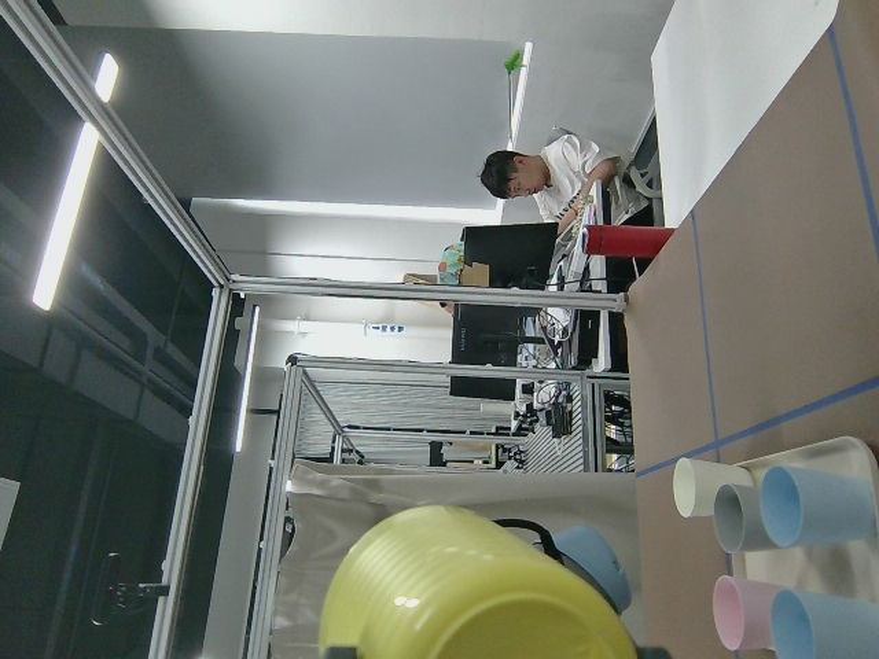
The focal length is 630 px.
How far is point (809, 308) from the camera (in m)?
0.724
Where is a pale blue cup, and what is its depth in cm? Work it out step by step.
Pixel: (811, 507)
Edge pixels: (818, 471), (818, 544)
Apparent size = 544 - 471 = 73 px
Real size ≈ 6.6 cm
Distance from the camera = focal length · real size / apparent size = 630 · 6.6 / 73 = 57.0 cm
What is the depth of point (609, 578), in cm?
44.1
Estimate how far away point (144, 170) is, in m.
1.036
